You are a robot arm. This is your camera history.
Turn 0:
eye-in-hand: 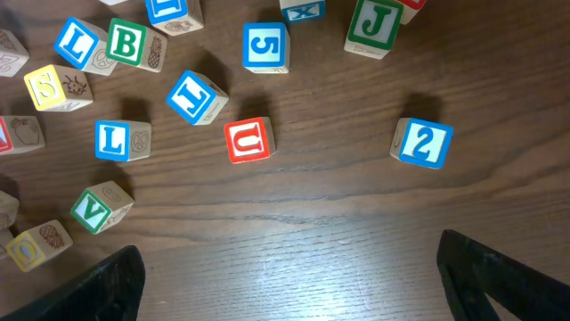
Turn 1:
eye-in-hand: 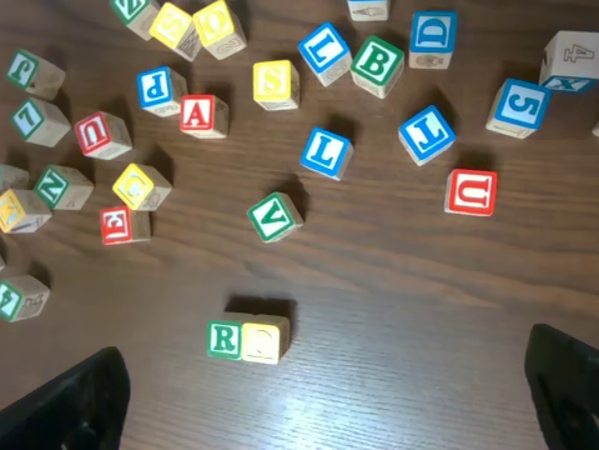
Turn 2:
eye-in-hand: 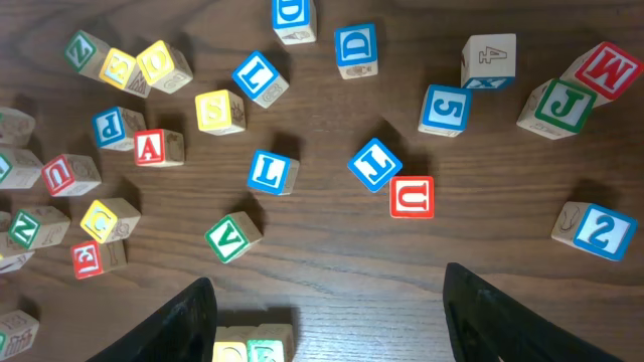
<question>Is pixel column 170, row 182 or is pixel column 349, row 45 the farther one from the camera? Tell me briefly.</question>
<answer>My answer is pixel column 170, row 182.</answer>
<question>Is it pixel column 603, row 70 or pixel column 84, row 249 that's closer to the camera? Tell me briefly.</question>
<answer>The closer one is pixel column 603, row 70.</answer>
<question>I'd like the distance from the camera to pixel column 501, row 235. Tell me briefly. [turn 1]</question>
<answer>About 30.0 centimeters from the camera.</answer>
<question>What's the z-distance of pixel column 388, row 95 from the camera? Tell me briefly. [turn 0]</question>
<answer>Maybe 22.1 centimeters.</answer>
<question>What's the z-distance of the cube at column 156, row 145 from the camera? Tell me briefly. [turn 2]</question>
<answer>Approximately 27.8 centimeters.</answer>
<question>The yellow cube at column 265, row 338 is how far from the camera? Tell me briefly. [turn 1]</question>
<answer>31.5 centimeters or so.</answer>
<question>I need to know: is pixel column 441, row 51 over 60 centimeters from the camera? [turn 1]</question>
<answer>nope</answer>
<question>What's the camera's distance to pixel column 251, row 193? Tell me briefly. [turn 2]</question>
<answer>It's 29.1 centimeters away.</answer>
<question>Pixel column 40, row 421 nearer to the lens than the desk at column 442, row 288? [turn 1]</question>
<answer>yep</answer>
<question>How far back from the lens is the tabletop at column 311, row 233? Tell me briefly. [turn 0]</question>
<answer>I'd estimate 24.5 centimeters.</answer>
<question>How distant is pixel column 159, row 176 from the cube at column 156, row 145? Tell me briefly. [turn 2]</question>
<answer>Approximately 4.4 centimeters.</answer>
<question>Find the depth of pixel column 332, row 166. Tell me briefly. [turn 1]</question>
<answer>Its depth is about 30.2 centimeters.</answer>
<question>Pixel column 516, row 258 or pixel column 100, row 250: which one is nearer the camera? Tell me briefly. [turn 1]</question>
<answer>Pixel column 516, row 258 is closer to the camera.</answer>
